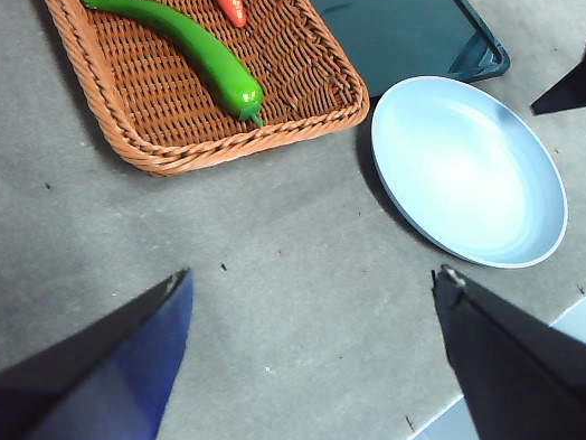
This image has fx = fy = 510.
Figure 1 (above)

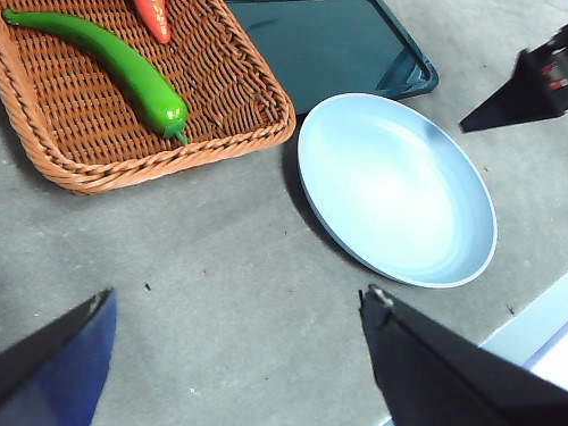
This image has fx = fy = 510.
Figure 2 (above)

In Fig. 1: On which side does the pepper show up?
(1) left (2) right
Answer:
1
